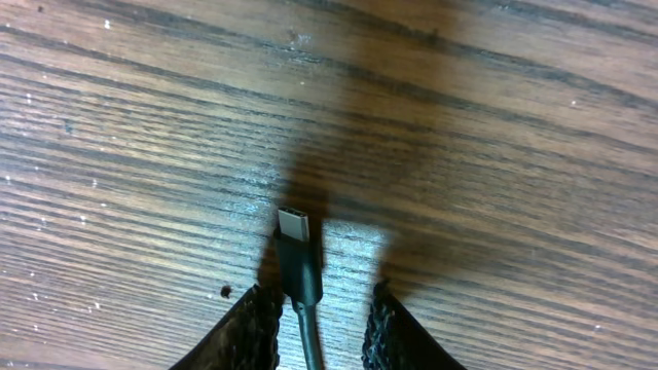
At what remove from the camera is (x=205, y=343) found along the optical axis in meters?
0.06

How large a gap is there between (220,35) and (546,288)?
0.10m

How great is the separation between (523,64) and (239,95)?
58 mm

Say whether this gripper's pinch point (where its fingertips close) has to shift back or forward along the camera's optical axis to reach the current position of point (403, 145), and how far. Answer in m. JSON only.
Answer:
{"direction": "back", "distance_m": 0.021}

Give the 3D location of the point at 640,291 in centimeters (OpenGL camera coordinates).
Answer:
(8.1, -2.8, -8.6)

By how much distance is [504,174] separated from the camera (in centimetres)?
7.5

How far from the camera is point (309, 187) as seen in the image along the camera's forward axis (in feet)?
0.27

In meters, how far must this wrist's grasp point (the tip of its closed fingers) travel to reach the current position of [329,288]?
0.005

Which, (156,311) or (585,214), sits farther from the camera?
(156,311)

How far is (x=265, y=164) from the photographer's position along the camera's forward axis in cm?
8.0

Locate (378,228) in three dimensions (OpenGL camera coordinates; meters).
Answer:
(0.013, -0.012, -0.085)

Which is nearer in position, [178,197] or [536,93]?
[536,93]

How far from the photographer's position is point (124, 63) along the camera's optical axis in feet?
0.24

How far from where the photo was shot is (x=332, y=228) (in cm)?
8.7

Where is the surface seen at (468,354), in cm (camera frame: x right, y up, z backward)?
(4.5, -5.4, -10.5)

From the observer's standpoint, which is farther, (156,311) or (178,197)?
(156,311)

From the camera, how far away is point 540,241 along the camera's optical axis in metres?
0.08

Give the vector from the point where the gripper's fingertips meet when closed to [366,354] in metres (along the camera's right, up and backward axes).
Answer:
(0.013, -0.020, -0.012)

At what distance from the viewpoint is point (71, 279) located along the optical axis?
109mm

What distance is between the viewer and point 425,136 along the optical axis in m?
0.07

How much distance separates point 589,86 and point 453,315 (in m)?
0.07

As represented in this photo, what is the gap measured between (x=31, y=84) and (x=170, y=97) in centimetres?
3.4

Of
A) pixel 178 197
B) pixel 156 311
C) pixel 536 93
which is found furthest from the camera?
pixel 156 311

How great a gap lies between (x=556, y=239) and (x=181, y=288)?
10.6 cm

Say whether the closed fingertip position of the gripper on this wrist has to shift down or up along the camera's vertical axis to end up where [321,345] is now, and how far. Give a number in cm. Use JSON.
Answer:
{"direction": "down", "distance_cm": 1.9}

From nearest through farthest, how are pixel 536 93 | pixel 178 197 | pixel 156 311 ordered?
pixel 536 93 → pixel 178 197 → pixel 156 311

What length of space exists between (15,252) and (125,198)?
1.98 inches
